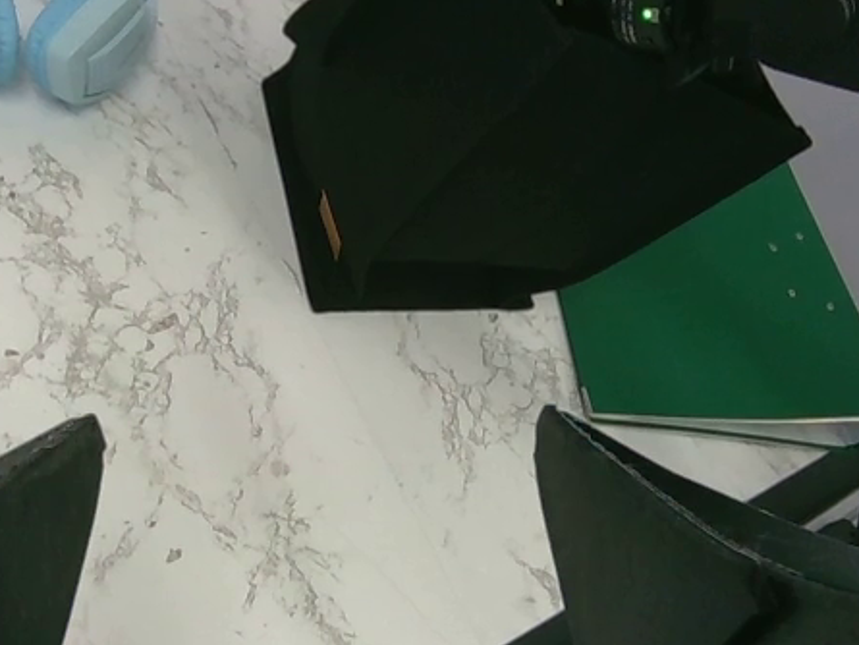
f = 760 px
> Does reaching the bag at (481,153) mean moving the hand left or right?
right
> What's the forward offset of the bag at (481,153) from the fingertips along the tool axis in centimeters?
28.9 centimeters
